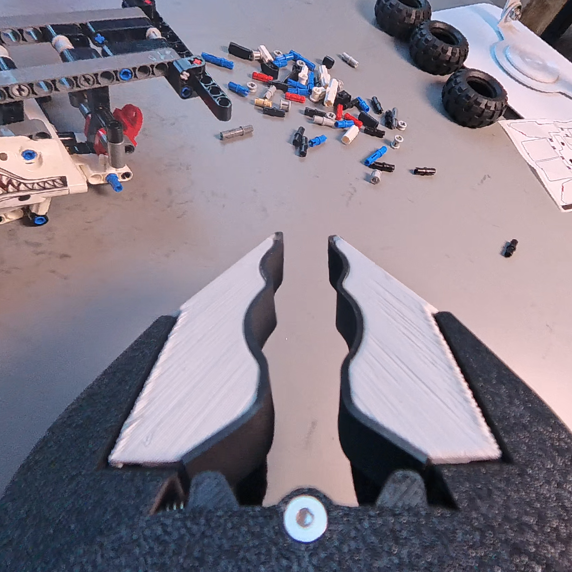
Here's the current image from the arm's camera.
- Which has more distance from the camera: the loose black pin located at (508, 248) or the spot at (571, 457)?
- the loose black pin located at (508, 248)
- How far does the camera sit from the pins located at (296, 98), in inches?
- ~11.1 inches
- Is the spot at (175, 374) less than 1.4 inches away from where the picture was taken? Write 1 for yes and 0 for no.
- 0
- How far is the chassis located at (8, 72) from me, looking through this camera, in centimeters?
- ~14.8 centimeters
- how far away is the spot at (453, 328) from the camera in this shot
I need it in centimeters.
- ~8.9 centimeters
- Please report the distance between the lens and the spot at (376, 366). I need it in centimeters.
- ~8.0 centimeters
